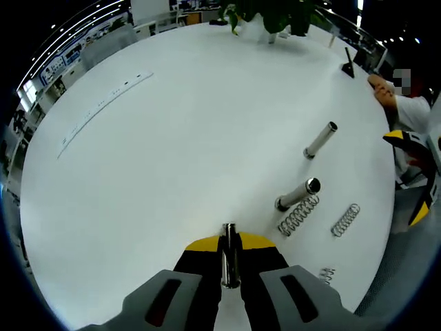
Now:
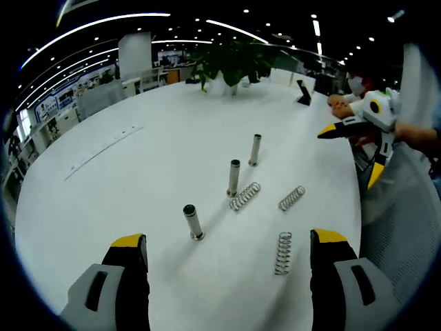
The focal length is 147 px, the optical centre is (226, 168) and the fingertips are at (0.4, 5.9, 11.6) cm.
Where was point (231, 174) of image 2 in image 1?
[300, 191]
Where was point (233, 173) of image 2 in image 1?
[302, 191]
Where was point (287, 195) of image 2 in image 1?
[341, 216]
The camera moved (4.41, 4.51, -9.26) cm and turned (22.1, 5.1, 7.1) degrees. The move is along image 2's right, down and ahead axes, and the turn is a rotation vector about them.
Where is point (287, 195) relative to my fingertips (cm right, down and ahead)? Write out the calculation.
Same point in image 1: (341, 216)
Lens distortion: too large to triangulate
Depth ≈ 20.4 cm
Right of the camera ≈ 9.1 cm
Down from the camera ≈ 4.1 cm
Offset = (right, down, depth) − fingertips = (9.1, 4.1, 20.4) − (0.4, 5.9, 11.6) = (8.7, -1.8, 8.8) cm
Between the fingers? no
